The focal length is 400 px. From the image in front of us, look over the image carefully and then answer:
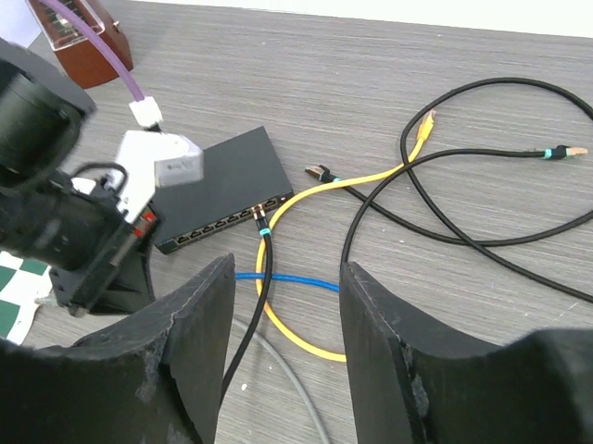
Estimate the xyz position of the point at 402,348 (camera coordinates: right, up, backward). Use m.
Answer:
(0.018, -0.022, -0.068)

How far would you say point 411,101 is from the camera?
490 mm

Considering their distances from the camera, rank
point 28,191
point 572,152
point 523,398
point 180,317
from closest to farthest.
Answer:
point 523,398, point 180,317, point 28,191, point 572,152

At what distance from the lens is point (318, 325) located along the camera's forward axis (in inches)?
14.93

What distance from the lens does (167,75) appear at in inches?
23.01

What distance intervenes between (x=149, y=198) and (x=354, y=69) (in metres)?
0.355

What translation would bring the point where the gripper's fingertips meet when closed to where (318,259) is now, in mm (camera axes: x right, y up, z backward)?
(27, -21, -261)

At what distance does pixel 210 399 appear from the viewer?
0.109 metres

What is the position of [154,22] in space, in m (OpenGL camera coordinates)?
(-0.235, 0.329, -0.654)

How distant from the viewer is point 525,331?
0.349 meters

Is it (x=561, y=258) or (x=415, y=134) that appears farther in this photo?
(x=415, y=134)

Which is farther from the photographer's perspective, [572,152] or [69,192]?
[572,152]

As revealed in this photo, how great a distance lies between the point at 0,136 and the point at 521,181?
44.3cm

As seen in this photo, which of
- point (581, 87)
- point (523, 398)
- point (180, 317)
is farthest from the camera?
point (581, 87)

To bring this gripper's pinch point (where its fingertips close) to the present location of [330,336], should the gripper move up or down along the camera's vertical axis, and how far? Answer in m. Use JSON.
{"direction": "down", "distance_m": 0.089}

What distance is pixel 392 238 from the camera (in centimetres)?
40.9

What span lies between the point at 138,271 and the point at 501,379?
1.056 feet

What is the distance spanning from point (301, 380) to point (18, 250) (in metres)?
0.246

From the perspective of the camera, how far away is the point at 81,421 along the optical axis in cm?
4.9

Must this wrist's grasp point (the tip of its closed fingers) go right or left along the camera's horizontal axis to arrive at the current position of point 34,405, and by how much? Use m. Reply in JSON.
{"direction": "left", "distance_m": 0.022}

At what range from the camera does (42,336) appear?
1.367 feet

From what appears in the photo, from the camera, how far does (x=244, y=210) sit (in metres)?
0.426

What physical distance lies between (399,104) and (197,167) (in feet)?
0.965

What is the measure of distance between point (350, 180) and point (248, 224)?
12.1cm

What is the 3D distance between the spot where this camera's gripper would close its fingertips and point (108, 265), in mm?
195

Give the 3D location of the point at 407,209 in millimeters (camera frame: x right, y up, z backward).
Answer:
(116, 13, -421)

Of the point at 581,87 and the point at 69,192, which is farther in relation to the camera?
the point at 581,87
